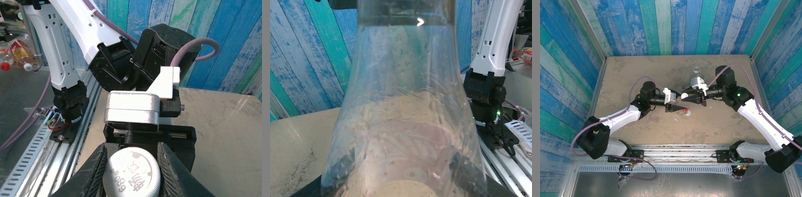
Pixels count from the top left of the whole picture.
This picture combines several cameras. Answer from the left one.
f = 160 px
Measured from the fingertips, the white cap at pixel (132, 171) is 17 millimetres away.
